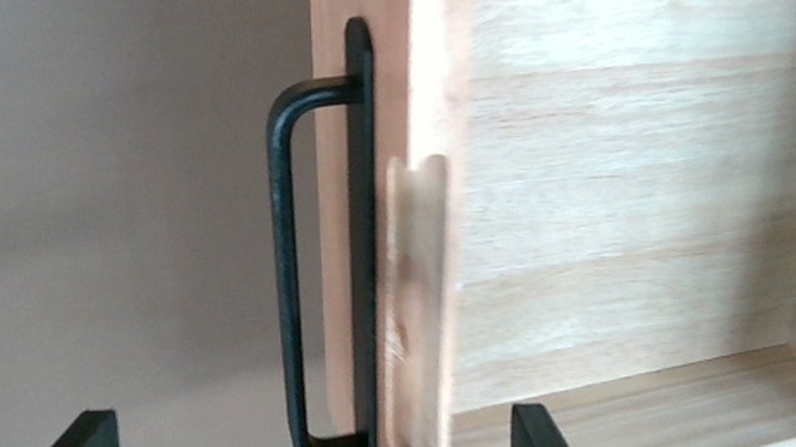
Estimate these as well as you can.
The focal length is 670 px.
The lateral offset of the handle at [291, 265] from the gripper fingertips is 0.5 inches to the left.
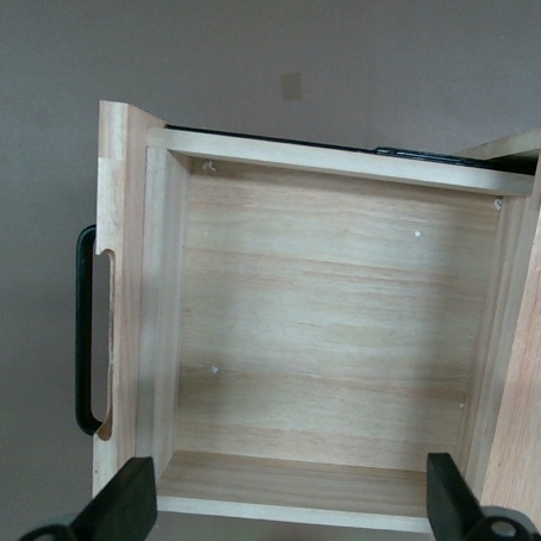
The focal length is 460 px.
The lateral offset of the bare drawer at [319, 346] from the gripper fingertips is 0.4 inches to the right.
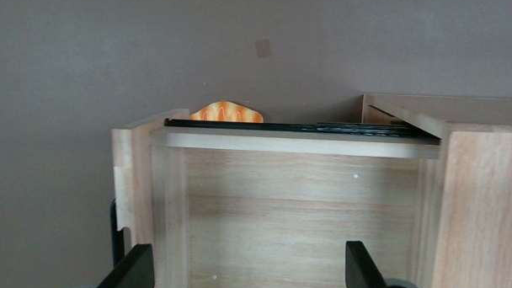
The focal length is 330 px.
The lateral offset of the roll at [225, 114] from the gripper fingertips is 2.5 inches to the left.
